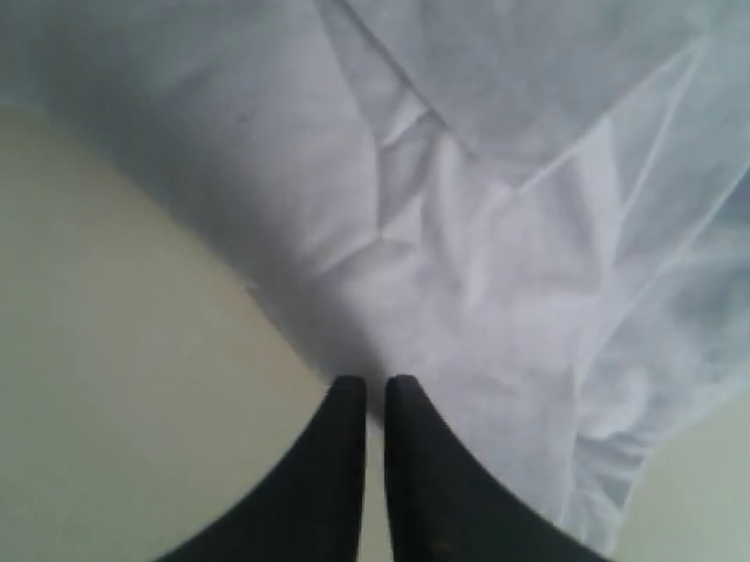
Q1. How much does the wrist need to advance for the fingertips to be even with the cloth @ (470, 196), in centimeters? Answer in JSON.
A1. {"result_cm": 4.6}

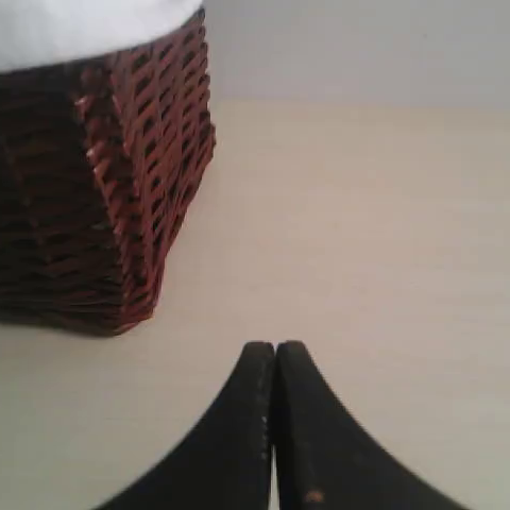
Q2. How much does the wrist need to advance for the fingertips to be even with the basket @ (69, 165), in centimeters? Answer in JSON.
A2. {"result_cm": 16.2}

